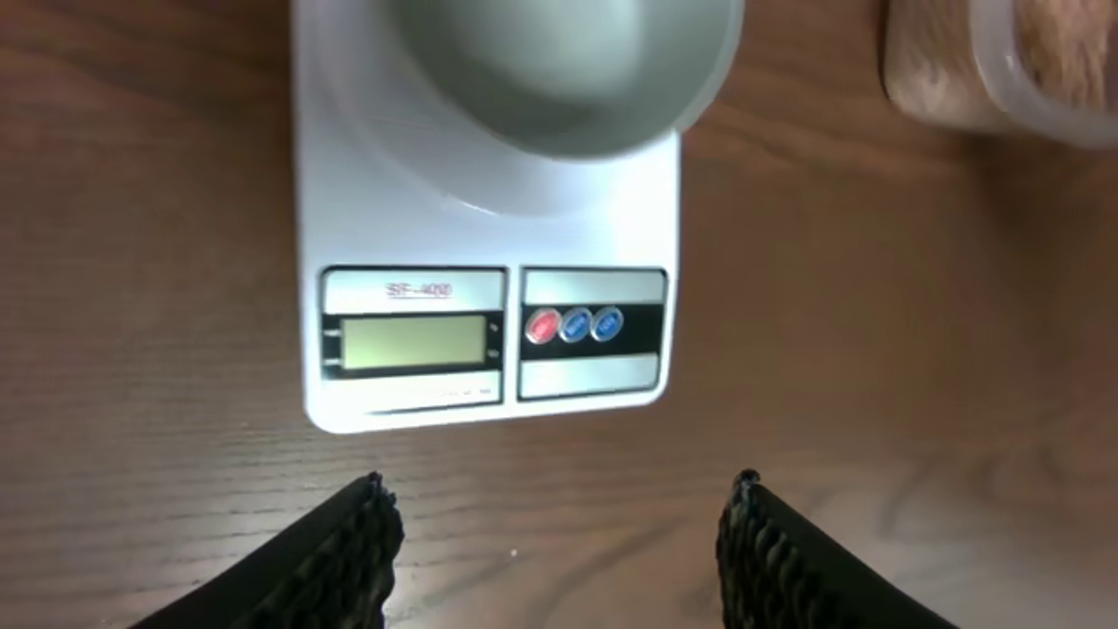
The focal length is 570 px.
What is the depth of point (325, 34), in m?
0.178
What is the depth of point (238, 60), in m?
0.198
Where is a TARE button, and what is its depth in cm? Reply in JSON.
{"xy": [607, 320], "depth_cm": 24.1}
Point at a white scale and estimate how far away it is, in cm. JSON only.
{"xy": [491, 252], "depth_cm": 21.6}
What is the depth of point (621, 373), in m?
0.249
